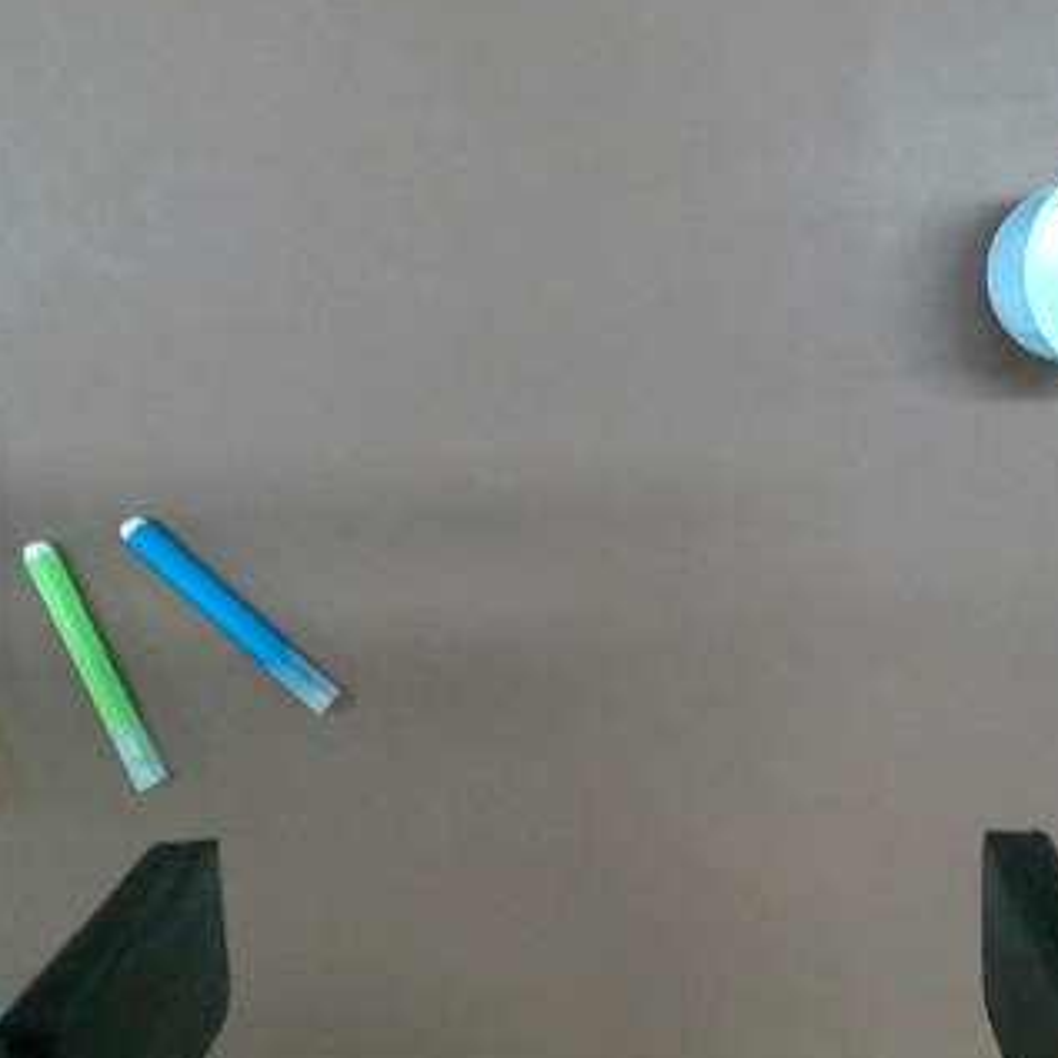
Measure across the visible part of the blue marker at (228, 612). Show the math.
Physical size ≈ 13.2 cm
Edges: (126, 520), (329, 703)
Apparent size = √((329 - 126)² + (703 - 520)²) = 273 px
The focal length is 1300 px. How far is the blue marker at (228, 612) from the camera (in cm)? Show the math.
Depth = focal length · physical size / apparent size = 1300 · 13.2 / 273 = 62.9 cm
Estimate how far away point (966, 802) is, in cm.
60.8
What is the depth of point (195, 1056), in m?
0.14
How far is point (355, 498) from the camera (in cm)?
62.2
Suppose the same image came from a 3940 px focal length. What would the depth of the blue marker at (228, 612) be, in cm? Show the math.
Depth = focal length · physical size / apparent size = 3940 · 13.2 / 273 = 190.5 cm
